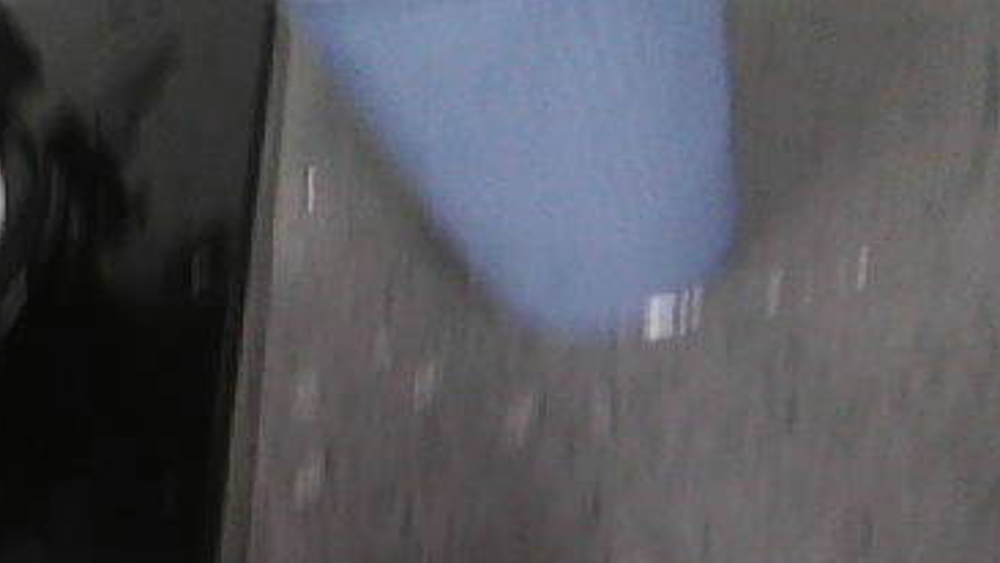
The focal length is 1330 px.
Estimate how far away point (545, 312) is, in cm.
27.7
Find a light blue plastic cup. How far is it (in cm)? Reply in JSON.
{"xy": [520, 23], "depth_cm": 20.7}
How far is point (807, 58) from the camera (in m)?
0.302
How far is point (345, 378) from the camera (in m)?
0.295
